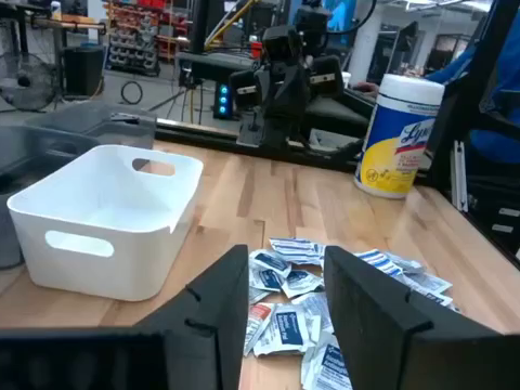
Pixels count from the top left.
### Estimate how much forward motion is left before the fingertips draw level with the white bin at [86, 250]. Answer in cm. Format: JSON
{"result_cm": 16.9}

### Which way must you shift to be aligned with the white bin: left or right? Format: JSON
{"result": "left"}

